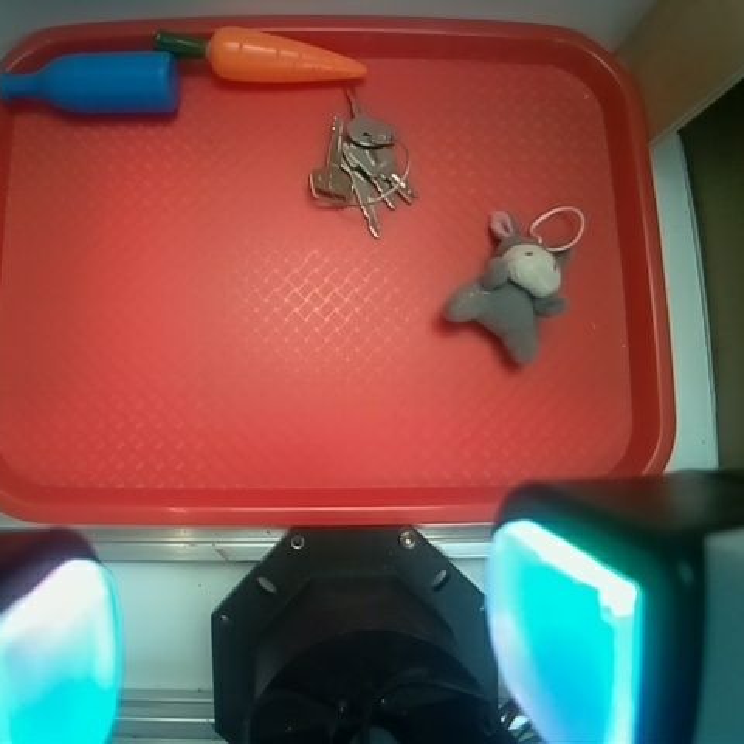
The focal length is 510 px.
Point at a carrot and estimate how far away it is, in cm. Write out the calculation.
Position in the image: (247, 55)
Edges: (155, 41), (365, 73)
Size in pixels = √((365 - 155)² + (73 - 41)²) = 212 px
Physical size ≈ 12.5 cm
Depth = focal length × physical size / size in pixels = 510 × 12.5 / 212 = 30.1 cm
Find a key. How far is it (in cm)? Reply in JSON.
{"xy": [371, 132], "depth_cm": 30.0}
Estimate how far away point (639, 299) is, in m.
0.29
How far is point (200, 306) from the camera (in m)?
0.29
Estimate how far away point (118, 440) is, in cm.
28.7
